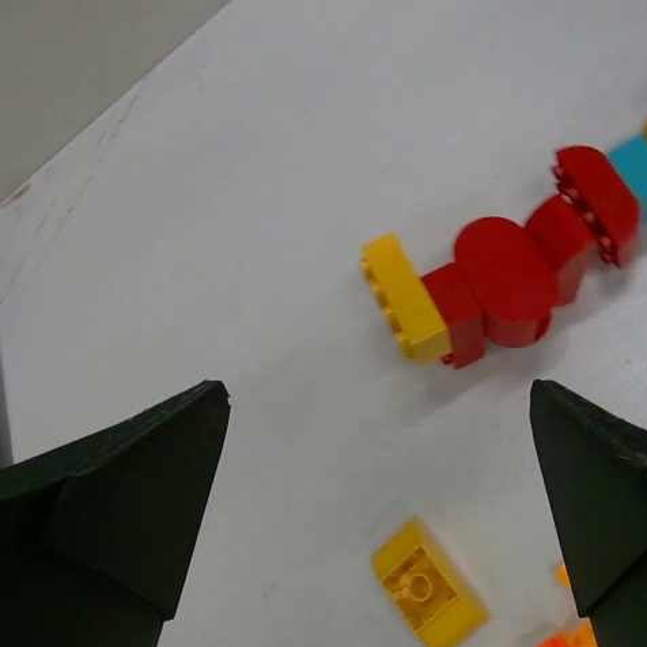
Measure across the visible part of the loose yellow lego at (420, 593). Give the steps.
Physical size ≈ 3.5 cm
Edge pixels: (399, 609), (455, 568)
Size in pixels = √((455 - 399)² + (609 - 568)²) = 69 px
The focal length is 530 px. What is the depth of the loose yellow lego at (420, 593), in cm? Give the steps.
Depth = focal length · physical size / size in pixels = 530 · 3.5 / 69 = 26.9 cm
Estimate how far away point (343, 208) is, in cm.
37.7
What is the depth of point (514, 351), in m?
0.302
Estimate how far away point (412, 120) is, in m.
0.374
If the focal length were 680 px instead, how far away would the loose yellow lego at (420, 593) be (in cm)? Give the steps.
Depth = focal length · physical size / size in pixels = 680 · 3.5 / 69 = 34.5 cm
